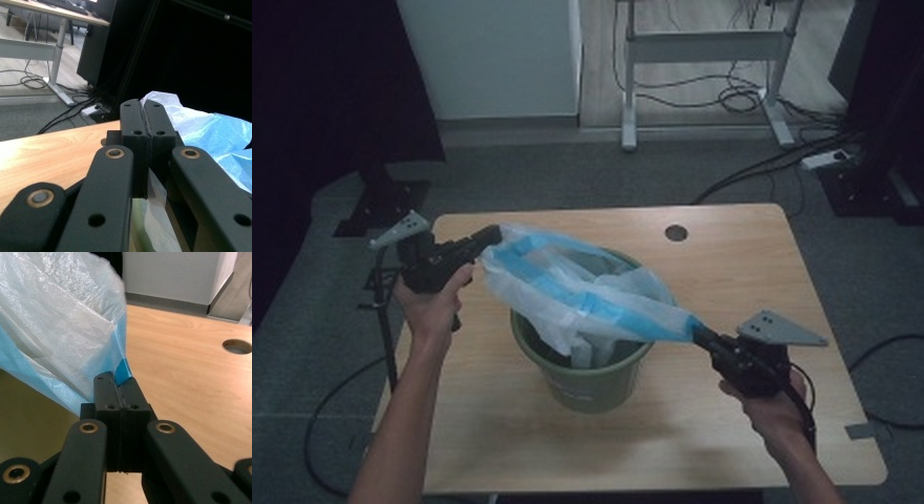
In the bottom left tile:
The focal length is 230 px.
What distance separates the point at [233, 362] from the camera?
Around 0.411 meters.
Compared with the bag @ [28, 319], is the point at [148, 321] farther from the camera? Yes or no?
Yes
Checking: how far is the point at [180, 284] from my camera right now?
Estimated at 1.795 meters.
Tell me how far it is between the bag @ [28, 319] and the point at [161, 270].
That's roughly 1.853 meters.
Quick one: depth of the point at [192, 273]?
It's 1.714 meters away.
How much farther than the point at [88, 417] is the point at [35, 352] from the camera?
Something like 0.051 meters.
distance from camera to the point at [161, 270]?
Its depth is about 1.787 meters.
